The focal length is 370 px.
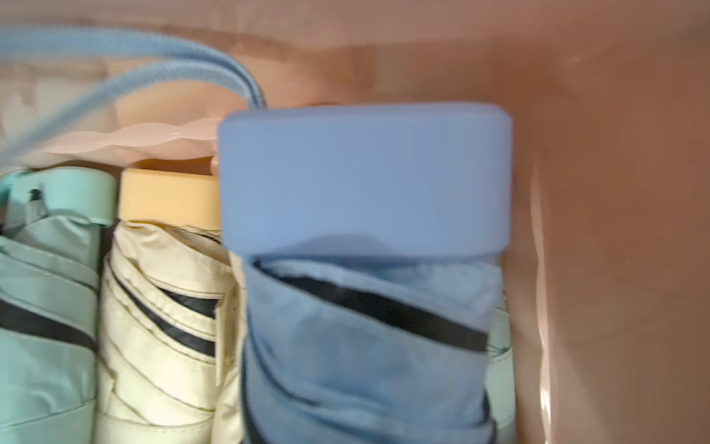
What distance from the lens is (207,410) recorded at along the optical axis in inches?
6.76

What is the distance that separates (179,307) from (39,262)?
0.062m

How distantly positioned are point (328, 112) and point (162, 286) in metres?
0.142

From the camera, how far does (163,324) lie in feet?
0.554

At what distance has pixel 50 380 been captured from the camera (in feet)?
0.530

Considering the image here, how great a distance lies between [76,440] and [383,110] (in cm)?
19.5

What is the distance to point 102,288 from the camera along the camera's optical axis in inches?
7.04

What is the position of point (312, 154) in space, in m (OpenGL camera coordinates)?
(-0.007, 0.011, -0.062)

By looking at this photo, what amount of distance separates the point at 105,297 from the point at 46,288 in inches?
0.86

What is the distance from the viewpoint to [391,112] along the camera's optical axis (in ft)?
0.195

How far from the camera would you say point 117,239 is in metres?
0.175

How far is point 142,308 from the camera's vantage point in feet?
0.558

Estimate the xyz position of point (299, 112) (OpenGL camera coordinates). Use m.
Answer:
(-0.009, 0.018, -0.062)

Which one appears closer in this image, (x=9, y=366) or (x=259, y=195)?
(x=259, y=195)

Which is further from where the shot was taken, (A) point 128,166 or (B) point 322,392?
(A) point 128,166

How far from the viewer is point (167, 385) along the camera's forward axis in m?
0.170
